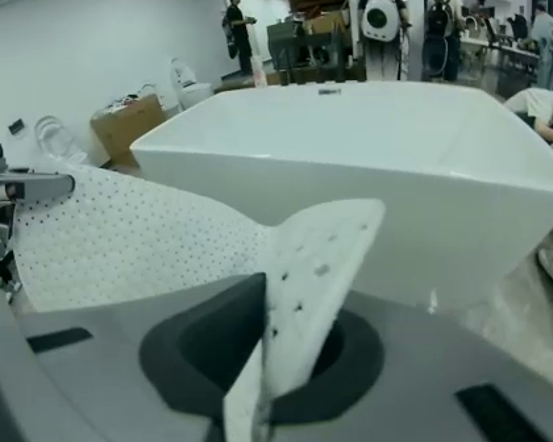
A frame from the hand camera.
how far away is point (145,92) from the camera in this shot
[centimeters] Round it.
Point (145,92) sits about 210 centimeters away.
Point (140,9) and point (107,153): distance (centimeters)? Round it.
Just about 234 centimeters.
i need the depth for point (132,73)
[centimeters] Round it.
About 199 centimeters.
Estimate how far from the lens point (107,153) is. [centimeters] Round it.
Approximately 211 centimeters.
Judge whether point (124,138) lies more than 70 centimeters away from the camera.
Yes
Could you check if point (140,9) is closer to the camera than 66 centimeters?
No
